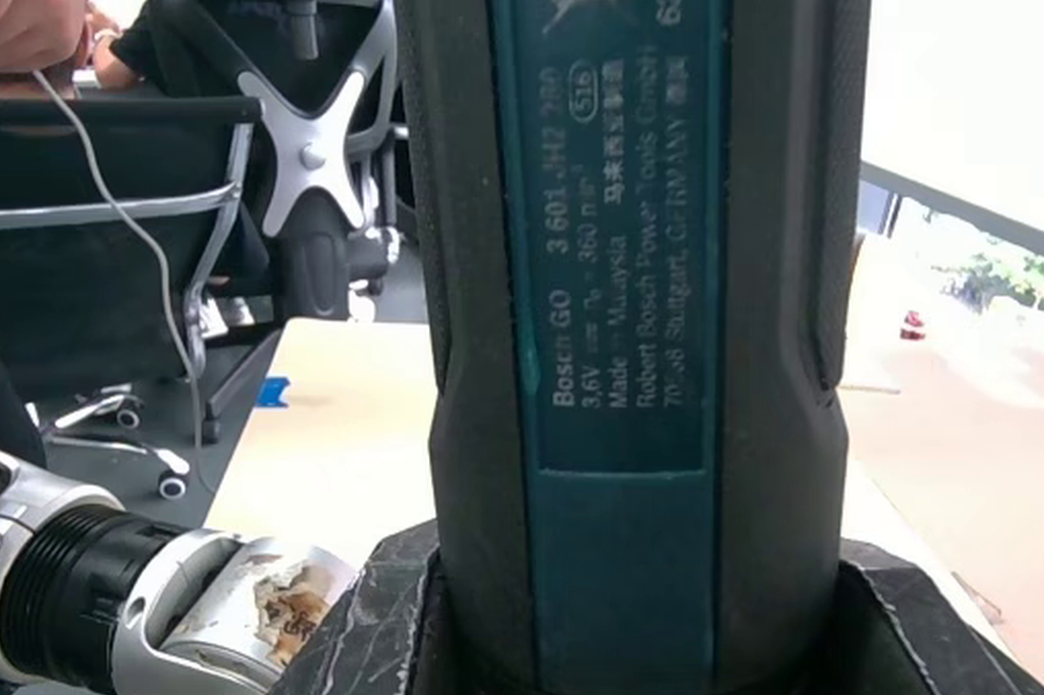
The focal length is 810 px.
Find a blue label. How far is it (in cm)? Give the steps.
Pixel: (607, 50)
Opposite edges: (518, 334), (718, 334)
Size in the image = 718 - 518 = 200 px
Actual size ~ 1.5 cm
Distance from the camera = focal length * actual size / size in the image = 810 * 1.5 / 200 = 6.1 cm
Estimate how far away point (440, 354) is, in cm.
6.6
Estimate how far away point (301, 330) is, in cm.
64.9
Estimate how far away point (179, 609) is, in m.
0.236
